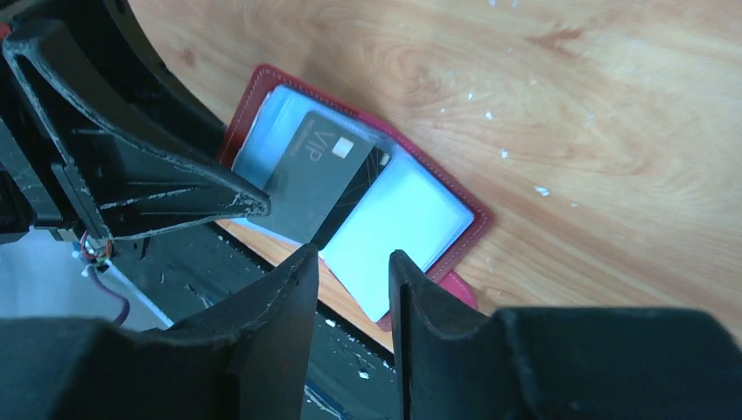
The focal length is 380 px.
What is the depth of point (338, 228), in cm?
23.4
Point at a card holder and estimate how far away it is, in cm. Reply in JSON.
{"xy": [269, 78], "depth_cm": 17.6}
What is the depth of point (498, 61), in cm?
18.6
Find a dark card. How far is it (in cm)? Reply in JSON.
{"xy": [331, 165], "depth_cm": 20.2}
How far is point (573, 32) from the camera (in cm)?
16.9
